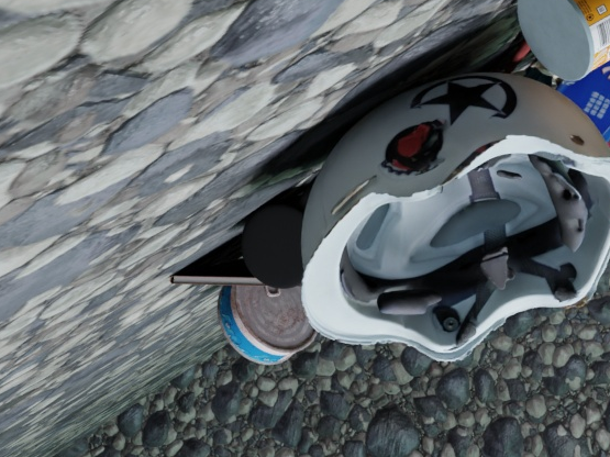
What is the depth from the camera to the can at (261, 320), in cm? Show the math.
Opposite edges: (222, 328), (313, 329)
Real span across the line of sight ≈ 11.9 cm
Apparent span = sqrt((313 - 222)^2 + (329 - 328)^2) = 91 px
Focal length ≈ 1010 px
Depth = focal length * real span / apparent span = 1010 * 11.9 / 91 = 132.1 cm
